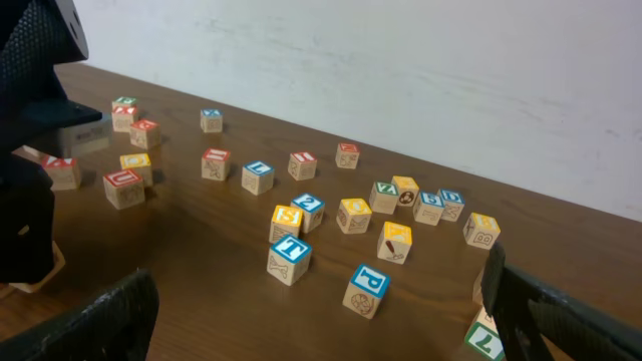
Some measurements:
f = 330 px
The segment joining the pale block @ column 353, row 214 and the cube @ column 306, row 202 has a length of 5.6 cm.
The real width of the pale block @ column 353, row 214 is roughly 4.0 cm.
Measured from the camera, the pale block @ column 353, row 214 is 37.4 cm away.
